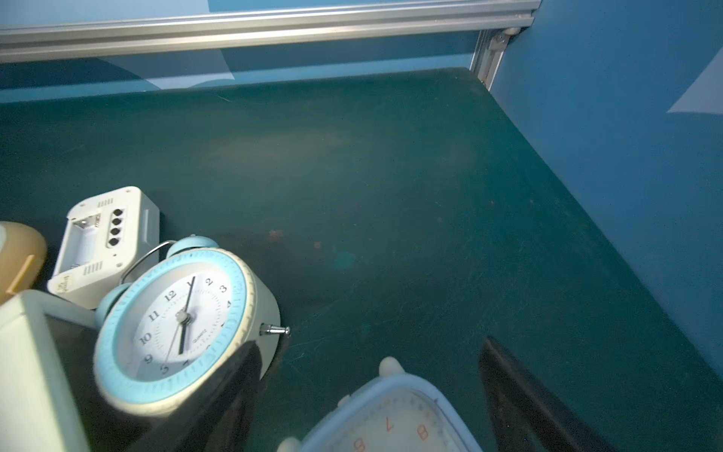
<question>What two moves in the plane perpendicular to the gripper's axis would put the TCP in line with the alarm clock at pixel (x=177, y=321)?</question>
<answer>Left by 10.8 centimeters, down by 2.7 centimeters</answer>
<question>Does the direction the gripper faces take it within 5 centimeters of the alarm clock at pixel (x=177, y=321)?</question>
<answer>No</answer>
